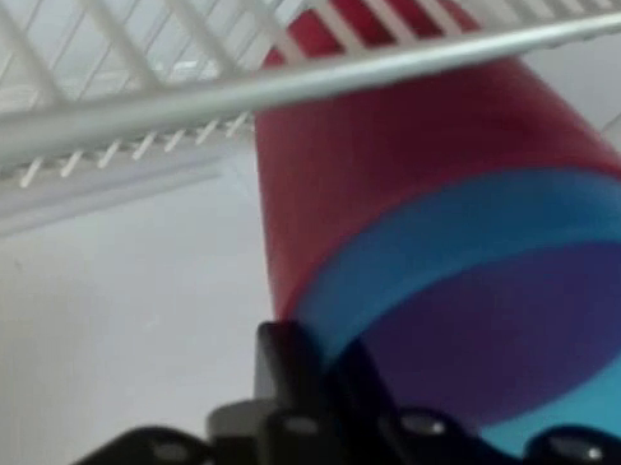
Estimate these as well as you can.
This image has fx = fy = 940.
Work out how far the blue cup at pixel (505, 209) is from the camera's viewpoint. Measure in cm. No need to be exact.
Around 15 cm
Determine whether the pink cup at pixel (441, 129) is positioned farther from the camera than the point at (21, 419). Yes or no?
No
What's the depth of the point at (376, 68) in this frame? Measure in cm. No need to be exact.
Around 13 cm
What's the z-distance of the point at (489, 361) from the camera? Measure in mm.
Around 199 mm
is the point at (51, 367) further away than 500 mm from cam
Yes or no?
No
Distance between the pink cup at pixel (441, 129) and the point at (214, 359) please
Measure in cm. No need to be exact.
Around 11 cm
